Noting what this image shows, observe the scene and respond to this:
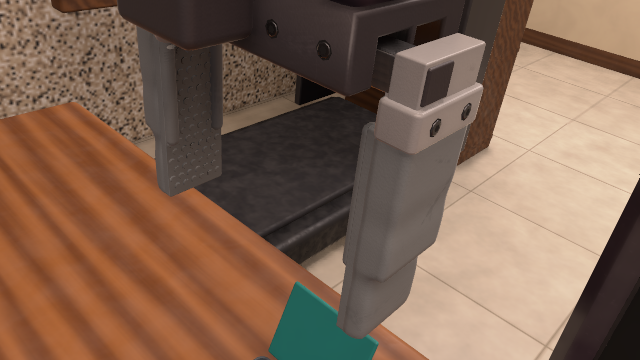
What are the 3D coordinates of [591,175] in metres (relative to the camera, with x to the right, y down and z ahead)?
(1.308, -0.022, 2.574)

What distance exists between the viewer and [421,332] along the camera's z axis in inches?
63.91

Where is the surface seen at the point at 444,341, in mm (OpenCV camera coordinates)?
(374, 485, 1602)

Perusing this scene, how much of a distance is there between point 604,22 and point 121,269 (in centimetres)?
419.2

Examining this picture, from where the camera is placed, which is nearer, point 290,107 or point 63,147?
point 63,147

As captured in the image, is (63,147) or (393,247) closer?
(393,247)

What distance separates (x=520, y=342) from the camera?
1630mm

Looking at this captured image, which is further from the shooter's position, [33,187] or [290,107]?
[290,107]

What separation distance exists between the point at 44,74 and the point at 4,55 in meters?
0.15

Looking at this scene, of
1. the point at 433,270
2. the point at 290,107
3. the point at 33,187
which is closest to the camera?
the point at 33,187

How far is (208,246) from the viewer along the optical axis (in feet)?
2.41

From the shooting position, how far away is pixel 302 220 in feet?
5.71

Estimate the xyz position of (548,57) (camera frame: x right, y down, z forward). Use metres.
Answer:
(1.755, -0.941, 4.101)

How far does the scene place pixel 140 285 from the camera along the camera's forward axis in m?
0.66

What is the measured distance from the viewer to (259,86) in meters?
2.84

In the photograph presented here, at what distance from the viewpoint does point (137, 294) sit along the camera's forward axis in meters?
0.65

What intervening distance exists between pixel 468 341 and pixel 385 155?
161.6 cm

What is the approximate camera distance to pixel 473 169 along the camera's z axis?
8.223ft

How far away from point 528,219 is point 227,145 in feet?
4.13

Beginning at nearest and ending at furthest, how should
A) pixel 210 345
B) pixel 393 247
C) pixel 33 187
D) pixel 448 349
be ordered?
pixel 393 247
pixel 210 345
pixel 33 187
pixel 448 349

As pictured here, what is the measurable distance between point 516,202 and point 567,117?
1.14 metres

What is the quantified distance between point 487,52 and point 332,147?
685 millimetres

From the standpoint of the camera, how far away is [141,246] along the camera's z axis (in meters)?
0.72
